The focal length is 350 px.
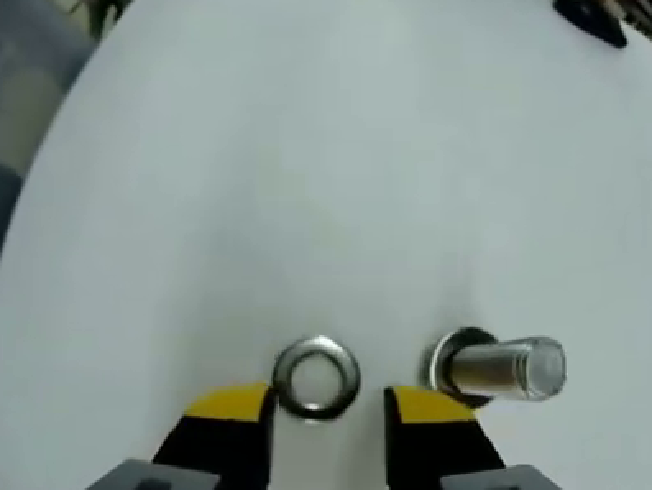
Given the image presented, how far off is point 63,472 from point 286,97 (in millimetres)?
233

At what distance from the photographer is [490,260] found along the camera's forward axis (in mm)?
153

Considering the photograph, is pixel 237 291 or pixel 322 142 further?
pixel 322 142

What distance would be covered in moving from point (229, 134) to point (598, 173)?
0.762 feet

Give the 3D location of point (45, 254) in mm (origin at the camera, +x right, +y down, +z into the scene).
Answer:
(-150, 6, 143)

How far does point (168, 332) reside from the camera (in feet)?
0.45

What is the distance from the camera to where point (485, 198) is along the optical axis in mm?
164

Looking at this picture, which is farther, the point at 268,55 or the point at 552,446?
the point at 268,55

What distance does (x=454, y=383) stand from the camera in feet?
0.39

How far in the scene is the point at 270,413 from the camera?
9.6 centimetres

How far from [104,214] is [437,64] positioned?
0.21 meters

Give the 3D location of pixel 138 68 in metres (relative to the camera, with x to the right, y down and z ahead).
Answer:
(-0.123, -0.116, 0.185)

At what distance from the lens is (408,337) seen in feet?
0.46

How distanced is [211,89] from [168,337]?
13.6cm

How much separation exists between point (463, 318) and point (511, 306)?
0.03 meters

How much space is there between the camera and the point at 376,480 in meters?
0.12

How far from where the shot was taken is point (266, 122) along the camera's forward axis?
0.17 m

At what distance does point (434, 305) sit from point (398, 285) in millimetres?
18

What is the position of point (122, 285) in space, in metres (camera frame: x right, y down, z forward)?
(-0.094, 0.019, 0.141)

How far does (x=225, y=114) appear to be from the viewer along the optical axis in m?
0.17

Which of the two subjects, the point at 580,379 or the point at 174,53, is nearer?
the point at 580,379
